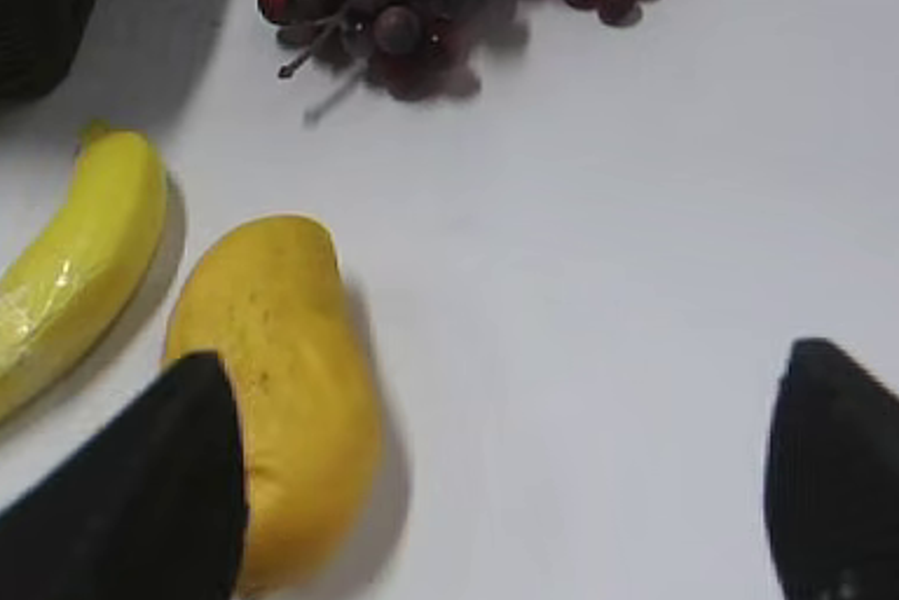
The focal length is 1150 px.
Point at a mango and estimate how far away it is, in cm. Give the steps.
Pixel: (286, 373)
Endpoints: (226, 234), (330, 555)
Apparent span = √((330 − 226)² + (555 − 234)²) = 337 px
True span ≈ 9.8 cm
Distance from the camera = focal length × true span ÷ apparent span = 1150 × 9.8 ÷ 337 = 33.4 cm
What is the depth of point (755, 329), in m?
0.362
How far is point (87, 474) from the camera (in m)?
0.092
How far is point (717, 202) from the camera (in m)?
0.392
